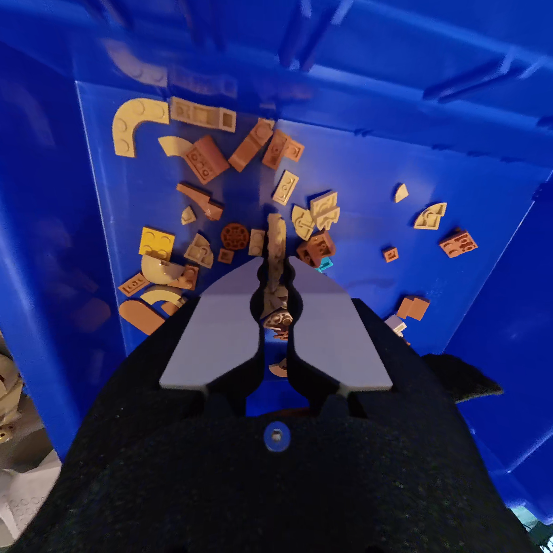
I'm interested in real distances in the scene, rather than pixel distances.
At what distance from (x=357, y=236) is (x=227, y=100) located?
100 mm

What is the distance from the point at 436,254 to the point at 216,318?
0.157 m

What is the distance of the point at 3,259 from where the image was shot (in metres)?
0.079

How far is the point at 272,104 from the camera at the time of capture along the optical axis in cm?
9.7

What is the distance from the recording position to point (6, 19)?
60 mm

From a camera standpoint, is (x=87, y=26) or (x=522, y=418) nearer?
(x=87, y=26)

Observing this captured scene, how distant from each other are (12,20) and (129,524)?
12.0cm

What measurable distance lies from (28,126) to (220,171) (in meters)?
0.067

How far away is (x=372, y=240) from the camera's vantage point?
0.150 m

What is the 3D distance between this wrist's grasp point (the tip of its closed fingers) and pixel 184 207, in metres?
0.060

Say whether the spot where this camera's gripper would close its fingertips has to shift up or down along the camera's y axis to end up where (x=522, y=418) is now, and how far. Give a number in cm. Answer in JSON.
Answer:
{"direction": "down", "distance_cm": 10.4}

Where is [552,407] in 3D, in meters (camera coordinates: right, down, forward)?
(0.167, 0.079, 0.141)

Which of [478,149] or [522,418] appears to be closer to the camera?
[478,149]

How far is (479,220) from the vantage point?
0.505 ft

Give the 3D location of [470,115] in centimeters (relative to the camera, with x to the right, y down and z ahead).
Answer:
(6.7, -5.5, 8.0)

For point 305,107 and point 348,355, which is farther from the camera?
point 305,107

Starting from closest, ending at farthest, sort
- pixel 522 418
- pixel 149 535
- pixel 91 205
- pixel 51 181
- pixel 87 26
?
pixel 149 535 → pixel 87 26 → pixel 51 181 → pixel 91 205 → pixel 522 418

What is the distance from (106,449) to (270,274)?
0.104m

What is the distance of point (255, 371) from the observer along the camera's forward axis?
0.072 meters

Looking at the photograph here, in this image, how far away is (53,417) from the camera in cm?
11.3

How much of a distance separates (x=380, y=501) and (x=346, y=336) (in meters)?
0.043

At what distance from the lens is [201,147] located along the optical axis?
106 millimetres

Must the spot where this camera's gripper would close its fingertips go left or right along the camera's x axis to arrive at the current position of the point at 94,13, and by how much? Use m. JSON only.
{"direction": "left", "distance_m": 0.044}

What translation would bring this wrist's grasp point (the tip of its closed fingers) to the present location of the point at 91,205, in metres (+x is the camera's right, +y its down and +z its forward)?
(-0.090, -0.025, -0.031)

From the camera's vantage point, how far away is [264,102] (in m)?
0.095

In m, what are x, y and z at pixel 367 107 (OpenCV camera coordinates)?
(0.034, -0.063, 0.087)

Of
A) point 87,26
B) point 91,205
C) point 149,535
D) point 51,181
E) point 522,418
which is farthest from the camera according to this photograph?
point 522,418
